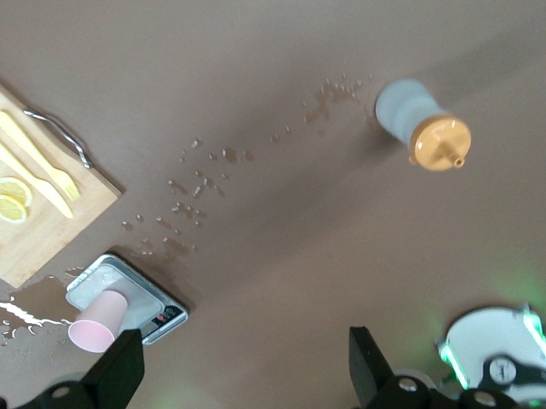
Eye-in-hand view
Does the spot at (x=118, y=299) appear closer to the camera than the spot at (x=5, y=6) in this picture? Write 1 for yes and 0 for no.
Answer: 0
Estimate the true distance between the spot at (x=5, y=6) and the spot at (x=143, y=168).
Answer: 0.264 m
Measure how far the spot at (x=118, y=299) and the spot at (x=416, y=286) are from each other.
Answer: 0.539 m
Depth of the spot at (x=416, y=286) from the viewer?
Answer: 0.639 m
Give me the depth of the spot at (x=213, y=275).
Answer: 0.655 m
Depth to the spot at (x=160, y=315), please.
Answer: 0.676 m
Check if the spot at (x=143, y=168) is closer to camera than the spot at (x=381, y=402). Write 1 for yes and 0 for no.
Answer: 0
